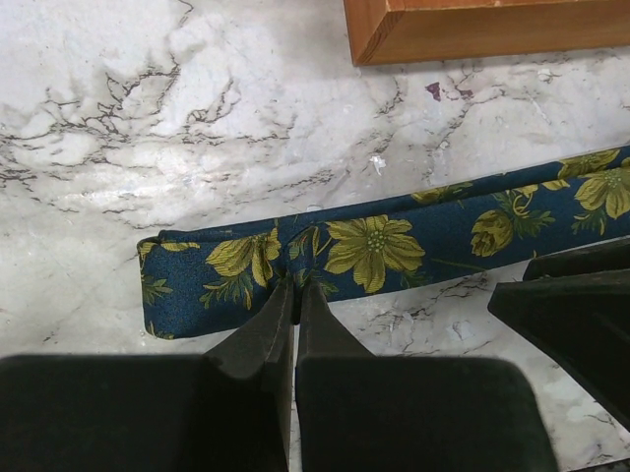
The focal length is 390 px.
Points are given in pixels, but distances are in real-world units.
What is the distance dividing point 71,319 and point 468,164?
198 mm

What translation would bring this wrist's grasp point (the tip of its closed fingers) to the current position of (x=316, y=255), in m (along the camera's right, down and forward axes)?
(0.006, -0.013, 0.015)

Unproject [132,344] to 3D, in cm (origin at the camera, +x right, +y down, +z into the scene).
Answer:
(-8.3, 4.6, 17.1)

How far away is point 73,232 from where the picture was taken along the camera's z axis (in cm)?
16.4

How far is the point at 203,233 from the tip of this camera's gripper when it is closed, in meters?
0.051

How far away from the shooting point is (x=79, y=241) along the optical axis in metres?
0.165

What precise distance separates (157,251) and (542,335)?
0.452 ft

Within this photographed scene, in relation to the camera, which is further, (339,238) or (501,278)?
(501,278)

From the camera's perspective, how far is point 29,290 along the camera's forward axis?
0.534ft

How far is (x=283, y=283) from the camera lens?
0.140m

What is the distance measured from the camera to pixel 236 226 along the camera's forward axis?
0.565 feet

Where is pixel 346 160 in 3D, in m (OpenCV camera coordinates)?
(0.014, -0.038, 0.183)

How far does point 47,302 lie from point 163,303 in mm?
65

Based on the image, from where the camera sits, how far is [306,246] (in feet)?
0.520

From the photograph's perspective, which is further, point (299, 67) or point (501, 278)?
point (501, 278)

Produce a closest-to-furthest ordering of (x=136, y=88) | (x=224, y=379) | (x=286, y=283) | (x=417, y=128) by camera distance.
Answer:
(x=224, y=379)
(x=286, y=283)
(x=136, y=88)
(x=417, y=128)

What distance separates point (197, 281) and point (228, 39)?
0.359ft

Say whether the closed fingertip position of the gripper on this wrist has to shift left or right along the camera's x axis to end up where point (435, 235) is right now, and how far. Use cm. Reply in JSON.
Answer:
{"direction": "right", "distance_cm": 5.9}

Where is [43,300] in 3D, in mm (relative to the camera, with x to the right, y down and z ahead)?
(-118, 26, 164)

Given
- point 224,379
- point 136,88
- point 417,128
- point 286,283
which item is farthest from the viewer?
point 417,128

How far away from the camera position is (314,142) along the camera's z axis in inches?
7.08

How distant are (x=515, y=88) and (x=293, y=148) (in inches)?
4.67

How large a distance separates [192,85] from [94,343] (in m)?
0.122

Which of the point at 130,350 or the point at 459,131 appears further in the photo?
the point at 459,131

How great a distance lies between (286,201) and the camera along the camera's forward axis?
17.9 cm

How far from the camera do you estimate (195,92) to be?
0.170 m

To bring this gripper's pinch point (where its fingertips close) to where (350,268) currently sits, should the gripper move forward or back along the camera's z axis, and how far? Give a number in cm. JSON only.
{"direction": "forward", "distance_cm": 2.0}
